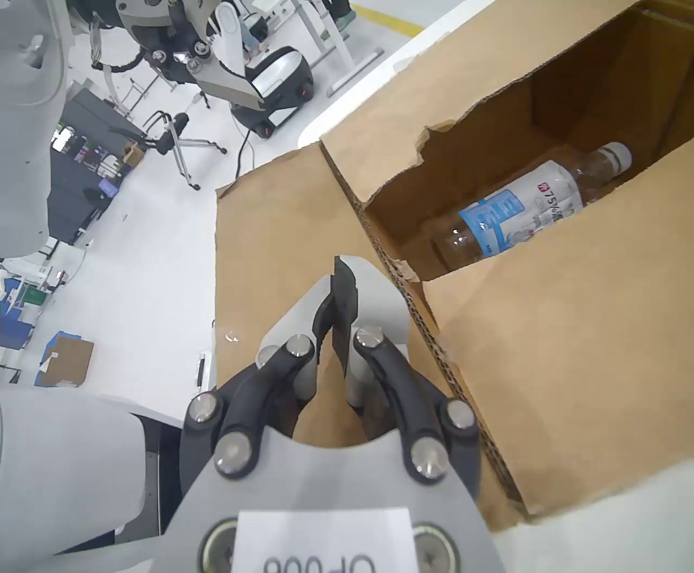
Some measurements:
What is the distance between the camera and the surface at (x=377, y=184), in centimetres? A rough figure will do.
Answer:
The surface at (x=377, y=184) sits about 17 centimetres away.
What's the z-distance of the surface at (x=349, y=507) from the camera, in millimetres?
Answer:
It's roughly 49 millimetres from the lens.
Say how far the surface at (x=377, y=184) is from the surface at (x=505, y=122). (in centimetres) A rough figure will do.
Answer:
Best guess: 21 centimetres.
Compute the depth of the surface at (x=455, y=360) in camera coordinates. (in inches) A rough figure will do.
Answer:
5 inches from the camera.
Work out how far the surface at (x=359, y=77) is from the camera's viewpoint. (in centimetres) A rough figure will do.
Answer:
Around 173 centimetres.
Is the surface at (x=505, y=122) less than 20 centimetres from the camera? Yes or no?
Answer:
no
